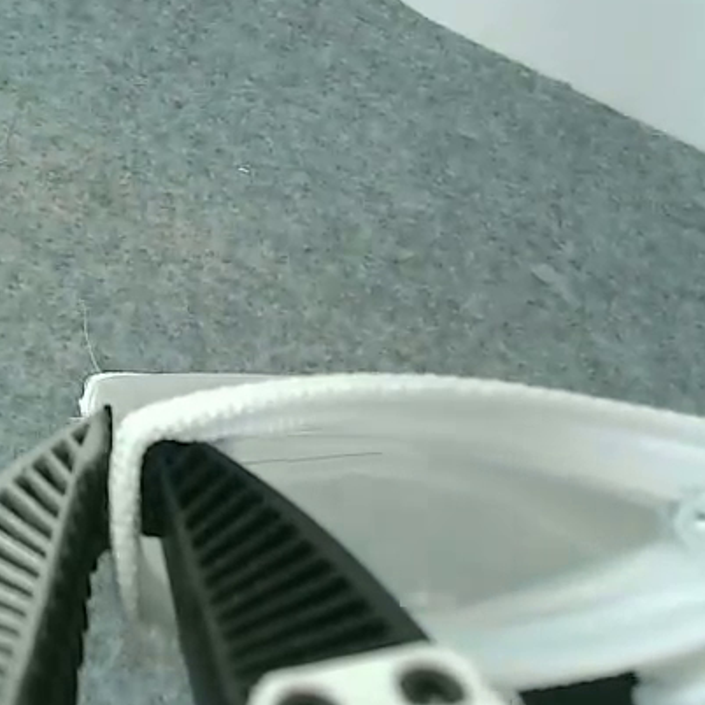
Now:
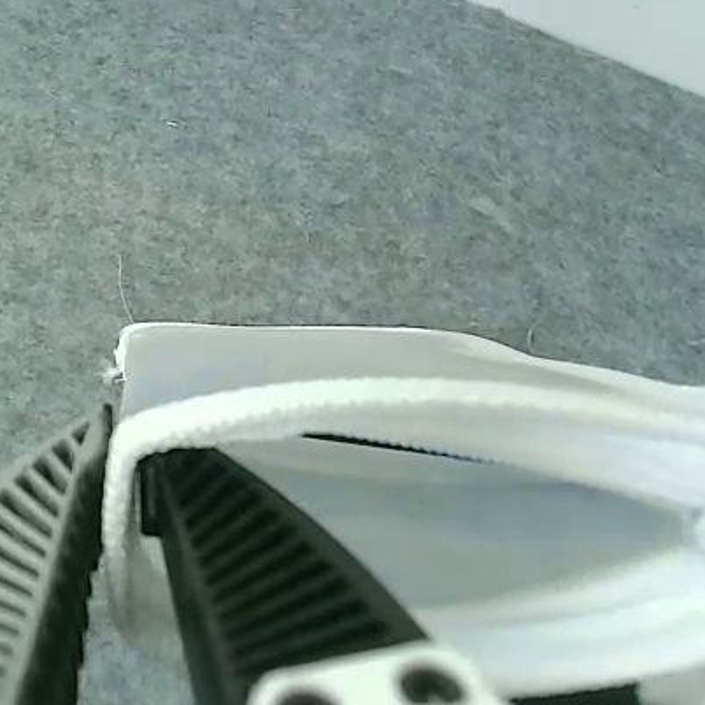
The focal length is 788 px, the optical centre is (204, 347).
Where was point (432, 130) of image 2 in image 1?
[496, 195]
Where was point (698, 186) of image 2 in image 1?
out of view
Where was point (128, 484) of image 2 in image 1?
moved
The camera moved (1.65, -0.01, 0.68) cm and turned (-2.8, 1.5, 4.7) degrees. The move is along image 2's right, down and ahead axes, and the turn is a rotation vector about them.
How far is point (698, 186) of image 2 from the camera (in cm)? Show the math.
Match in image 1: out of view, so can't triangulate
Depth ≈ 41.5 cm
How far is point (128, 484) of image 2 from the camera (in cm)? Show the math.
Match in image 1: it moved, so can't triangulate
Depth ≈ 12.4 cm
